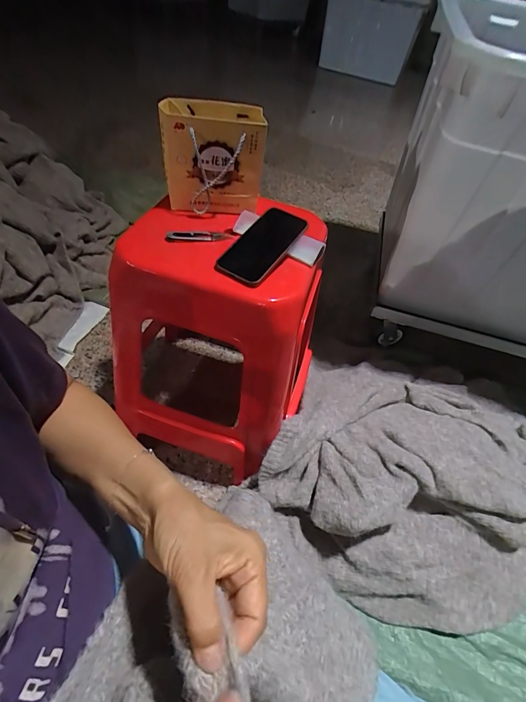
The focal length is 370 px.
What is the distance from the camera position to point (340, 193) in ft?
5.647

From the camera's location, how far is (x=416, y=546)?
67.8 centimetres

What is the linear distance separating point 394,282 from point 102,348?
811mm

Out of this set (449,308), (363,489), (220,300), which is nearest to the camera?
(220,300)

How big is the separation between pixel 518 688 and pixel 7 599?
2.762 ft

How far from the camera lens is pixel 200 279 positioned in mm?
530

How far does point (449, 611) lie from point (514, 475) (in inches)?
11.25

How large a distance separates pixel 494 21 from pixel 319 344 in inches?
40.08

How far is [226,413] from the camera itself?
3.156 ft

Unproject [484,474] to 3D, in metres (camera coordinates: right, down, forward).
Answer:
(0.414, 0.231, 0.685)

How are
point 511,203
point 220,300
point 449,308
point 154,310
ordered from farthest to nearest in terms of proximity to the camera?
point 449,308 > point 511,203 > point 154,310 > point 220,300

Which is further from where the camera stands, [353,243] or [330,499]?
[353,243]

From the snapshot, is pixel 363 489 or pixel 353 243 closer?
pixel 363 489

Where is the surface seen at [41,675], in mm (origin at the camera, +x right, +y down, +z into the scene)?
(-151, 222, 251)

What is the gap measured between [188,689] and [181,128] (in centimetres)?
60.9

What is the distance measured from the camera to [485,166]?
0.706 m

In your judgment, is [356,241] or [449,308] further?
[356,241]

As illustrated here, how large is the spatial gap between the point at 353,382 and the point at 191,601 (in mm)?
740

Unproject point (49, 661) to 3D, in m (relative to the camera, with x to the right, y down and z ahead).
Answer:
(-0.149, 0.217, 0.256)

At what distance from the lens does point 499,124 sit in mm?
619

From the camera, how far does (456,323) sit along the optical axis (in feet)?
3.258

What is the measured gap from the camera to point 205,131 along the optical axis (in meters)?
0.531

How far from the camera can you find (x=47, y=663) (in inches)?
10.05
